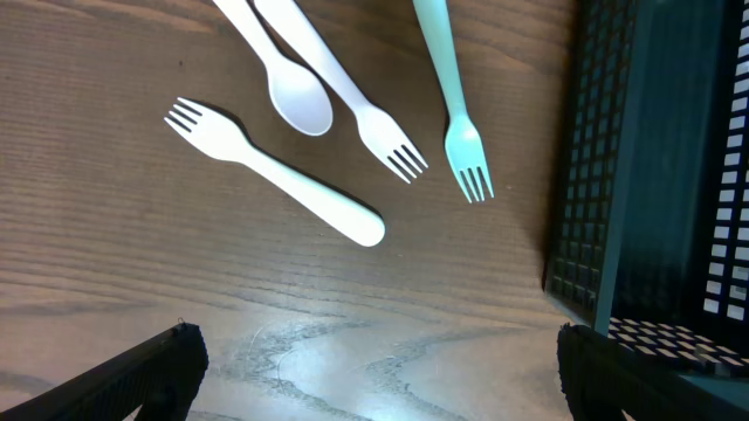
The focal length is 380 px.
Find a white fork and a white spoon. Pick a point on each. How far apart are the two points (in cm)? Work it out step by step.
White fork: at (206, 129), depth ≈ 24.4 cm
White spoon: at (300, 99), depth ≈ 24.8 cm
Offset across the image ≈ 6.3 cm
Depth offset = 24.8 − 24.4 = 0.4 cm
Distance = √(offset across the image² + depth offset²) = √(6.3² + 0.4²) = 6.3 cm
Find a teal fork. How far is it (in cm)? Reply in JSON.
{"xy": [464, 147], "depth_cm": 25.7}
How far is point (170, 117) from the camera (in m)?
0.243
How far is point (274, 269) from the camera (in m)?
0.251
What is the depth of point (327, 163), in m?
0.253
